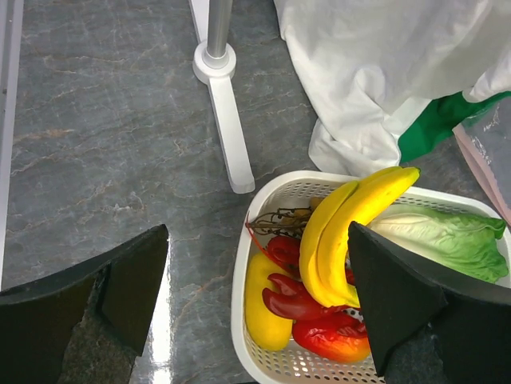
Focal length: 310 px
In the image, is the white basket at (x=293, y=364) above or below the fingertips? below
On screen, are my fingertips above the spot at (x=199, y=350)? yes
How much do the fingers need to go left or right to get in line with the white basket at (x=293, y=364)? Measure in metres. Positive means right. 0.041
